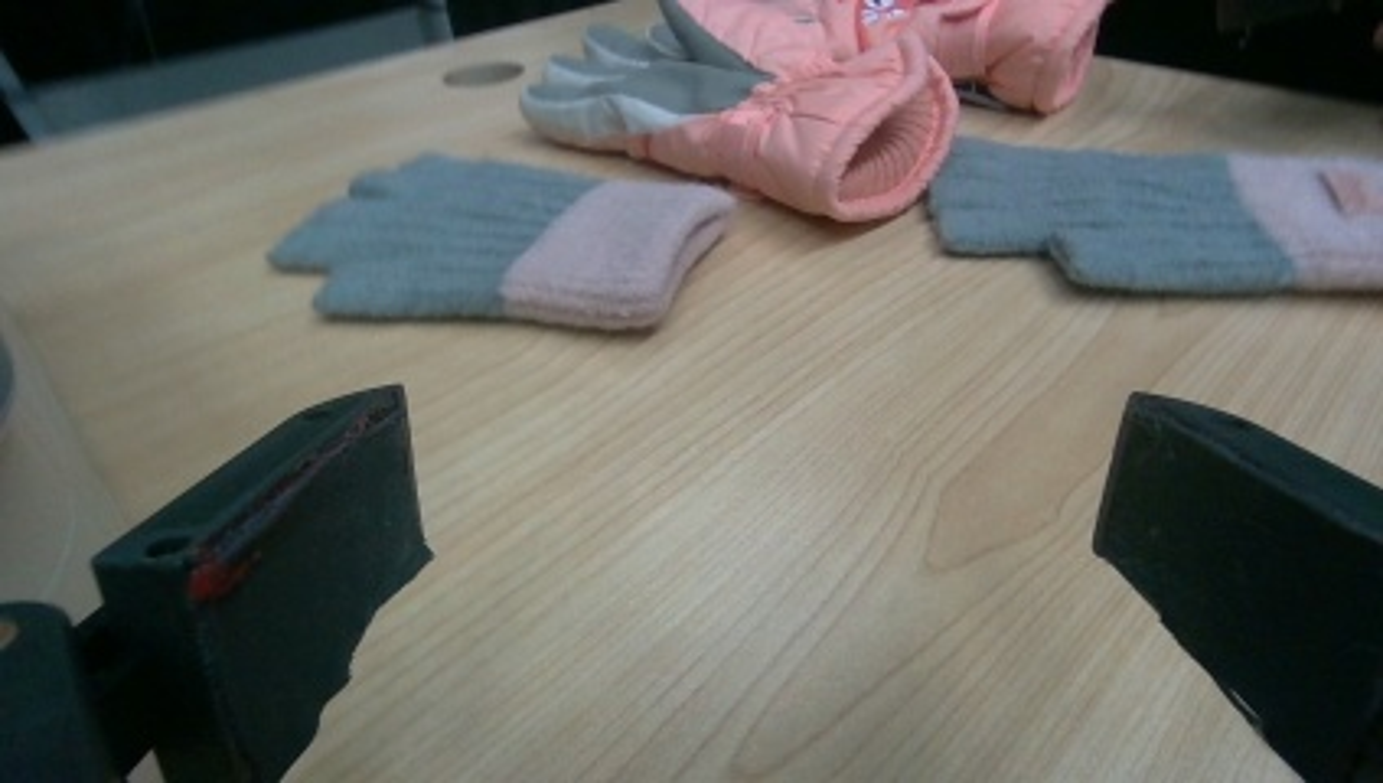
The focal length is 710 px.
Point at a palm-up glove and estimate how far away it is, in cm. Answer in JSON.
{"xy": [823, 132], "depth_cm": 24.2}
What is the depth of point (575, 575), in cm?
15.2
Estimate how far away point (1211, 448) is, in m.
0.072
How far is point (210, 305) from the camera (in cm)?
24.3
